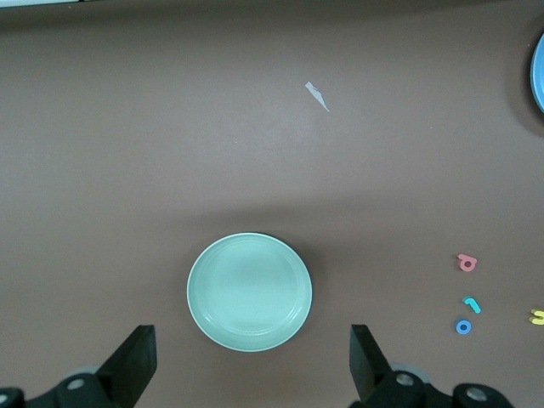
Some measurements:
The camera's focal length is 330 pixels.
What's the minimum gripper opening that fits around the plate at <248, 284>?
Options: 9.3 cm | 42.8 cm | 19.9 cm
19.9 cm
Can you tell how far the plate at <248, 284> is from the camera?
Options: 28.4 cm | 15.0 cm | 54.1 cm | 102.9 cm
54.1 cm
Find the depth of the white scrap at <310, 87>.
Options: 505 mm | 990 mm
505 mm
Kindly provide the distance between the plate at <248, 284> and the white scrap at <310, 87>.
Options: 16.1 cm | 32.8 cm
32.8 cm
